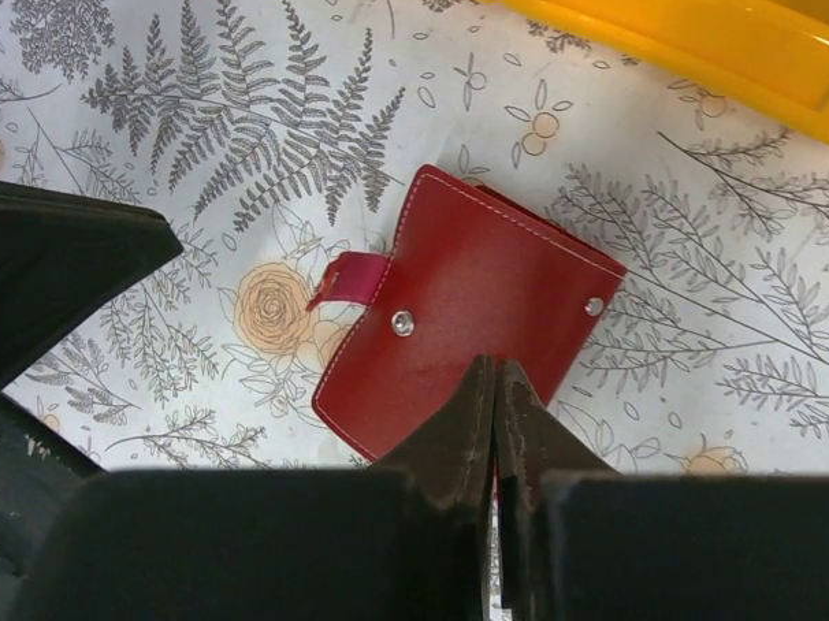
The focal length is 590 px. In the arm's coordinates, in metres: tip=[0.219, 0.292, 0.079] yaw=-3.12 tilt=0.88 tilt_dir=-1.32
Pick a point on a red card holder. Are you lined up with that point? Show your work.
Red card holder: pixel (491, 285)
Going straight down, the gripper lands at: (538, 350)
Error right in the picture ≈ -0.015 m
Error up in the picture ≈ 0.022 m
Picture right, in the arm's axes = (cos(yaw), sin(yaw)) = (cos(-3.12), sin(-3.12)) = (-1.000, -0.022)
Picture up, in the arm's axes = (-sin(yaw), cos(yaw)) = (0.022, -1.000)
Move = error right * picture right + error up * picture up = -0.015 * (-1.000, -0.022) + 0.022 * (0.022, -1.000) = (0.015, -0.022) m
Target = tip + move = (0.219, 0.292) + (0.015, -0.022) = (0.234, 0.270) m
Distance to move = sqrt(0.015^2 + (-0.022)^2) = 0.027 m
Lined up (within 0.02 m)? 0.027 >= 0.02, so no
